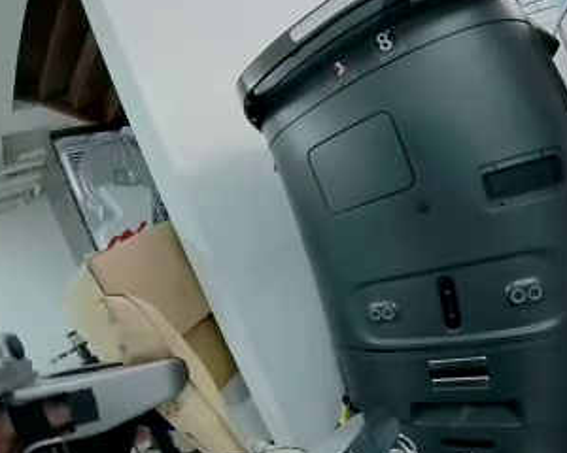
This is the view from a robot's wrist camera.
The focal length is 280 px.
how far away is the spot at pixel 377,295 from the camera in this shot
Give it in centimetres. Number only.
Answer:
49.2
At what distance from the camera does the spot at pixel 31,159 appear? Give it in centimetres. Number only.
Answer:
210.4
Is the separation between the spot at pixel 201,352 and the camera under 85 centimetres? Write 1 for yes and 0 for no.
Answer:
1
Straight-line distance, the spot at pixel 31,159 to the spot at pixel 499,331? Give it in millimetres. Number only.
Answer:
3223
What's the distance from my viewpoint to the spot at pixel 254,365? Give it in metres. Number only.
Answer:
0.623
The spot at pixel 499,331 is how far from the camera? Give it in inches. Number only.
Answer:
14.9
